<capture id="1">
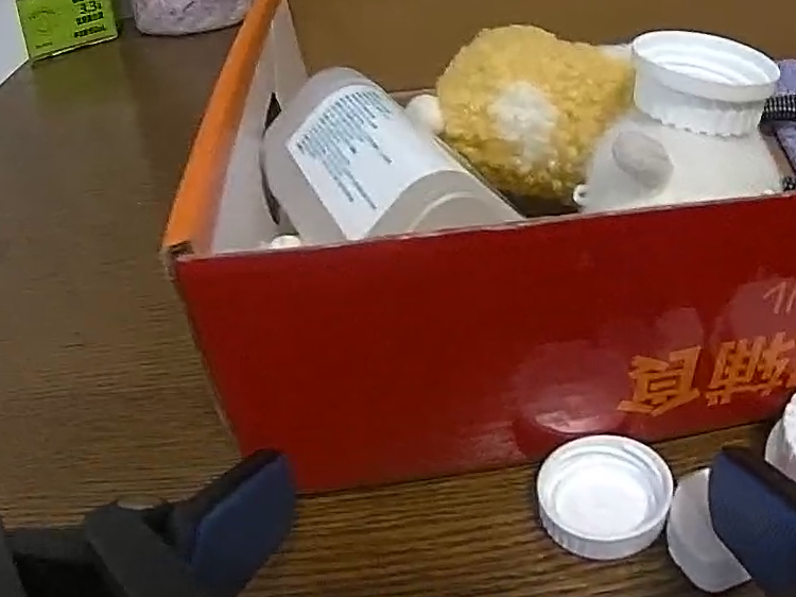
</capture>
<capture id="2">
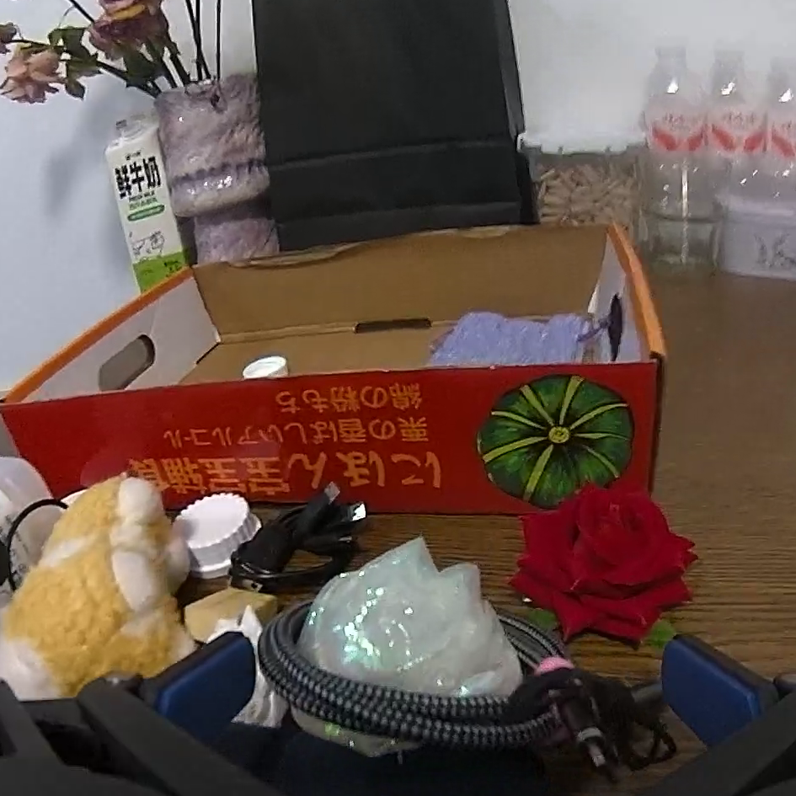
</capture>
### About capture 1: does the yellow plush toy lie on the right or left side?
Right

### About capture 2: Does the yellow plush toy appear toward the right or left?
Left

